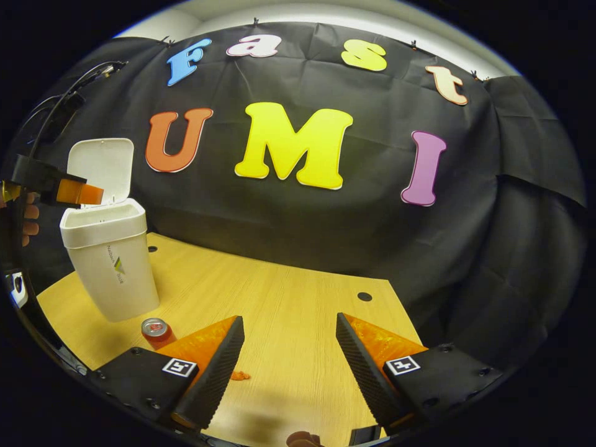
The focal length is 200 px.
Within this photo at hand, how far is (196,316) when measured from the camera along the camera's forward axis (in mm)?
376

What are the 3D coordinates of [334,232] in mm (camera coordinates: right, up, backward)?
(119, -33, -639)

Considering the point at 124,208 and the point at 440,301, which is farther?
the point at 440,301

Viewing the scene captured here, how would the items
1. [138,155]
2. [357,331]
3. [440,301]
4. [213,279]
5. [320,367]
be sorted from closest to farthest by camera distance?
[357,331] → [320,367] → [213,279] → [138,155] → [440,301]

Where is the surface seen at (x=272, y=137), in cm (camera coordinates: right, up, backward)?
(-8.0, 31.1, -57.3)

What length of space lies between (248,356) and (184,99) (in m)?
0.978

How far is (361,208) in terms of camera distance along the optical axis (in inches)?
23.71

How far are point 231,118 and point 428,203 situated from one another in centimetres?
75.1

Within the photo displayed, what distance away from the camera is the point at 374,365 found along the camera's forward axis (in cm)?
6.9

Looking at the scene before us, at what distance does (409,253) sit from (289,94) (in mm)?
761

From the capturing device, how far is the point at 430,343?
62.5 centimetres

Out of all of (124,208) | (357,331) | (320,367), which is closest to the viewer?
(357,331)

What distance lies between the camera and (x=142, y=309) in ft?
1.028

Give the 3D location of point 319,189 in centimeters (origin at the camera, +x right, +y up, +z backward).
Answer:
(6.6, 11.8, -60.0)

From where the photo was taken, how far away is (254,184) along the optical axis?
61.0 cm

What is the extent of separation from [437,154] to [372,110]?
0.940 feet

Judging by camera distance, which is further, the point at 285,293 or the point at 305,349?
the point at 285,293

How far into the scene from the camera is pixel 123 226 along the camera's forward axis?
254 millimetres

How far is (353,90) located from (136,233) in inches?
30.97

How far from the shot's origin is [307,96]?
54.3 centimetres

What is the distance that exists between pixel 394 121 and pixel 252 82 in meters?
0.530

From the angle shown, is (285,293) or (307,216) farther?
(307,216)

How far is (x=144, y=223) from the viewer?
1.004 ft
